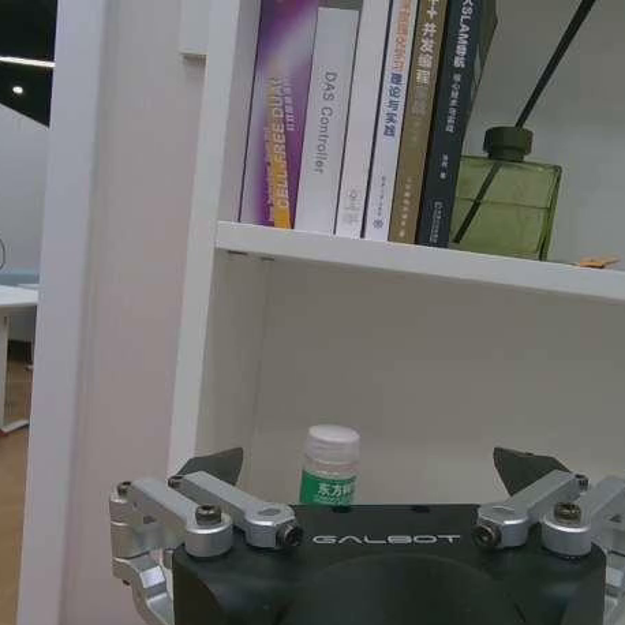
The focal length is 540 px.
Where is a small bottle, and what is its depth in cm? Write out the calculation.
Location: (332, 449)
Endpoints: (304, 462), (357, 468)
Size in pixels = √((357 - 304)² + (468 - 462)²) = 53 px
Real size ≈ 3.9 cm
Depth = focal length × real size / size in pixels = 540 × 3.9 / 53 = 39.7 cm
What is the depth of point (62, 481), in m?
0.631
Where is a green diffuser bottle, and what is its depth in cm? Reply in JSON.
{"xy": [508, 224], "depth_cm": 46.5}
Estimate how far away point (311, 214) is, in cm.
41.1
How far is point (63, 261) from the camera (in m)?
0.604
